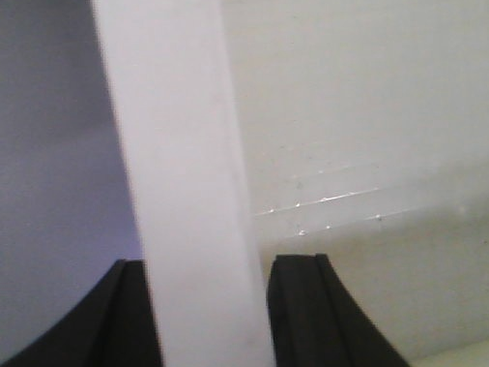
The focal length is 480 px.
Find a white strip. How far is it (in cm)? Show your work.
Position in the image: (158, 15)
Edge pixels: (134, 198), (243, 176)
Apparent size = sqrt((243 - 134)^2 + (198 - 176)^2) = 111 px
Real size: about 1.9 cm
Depth = focal length * real size / apparent size = 480 * 1.9 / 111 = 8.2 cm
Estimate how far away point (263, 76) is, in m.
0.296
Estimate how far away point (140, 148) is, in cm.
8.0
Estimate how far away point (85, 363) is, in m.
0.075
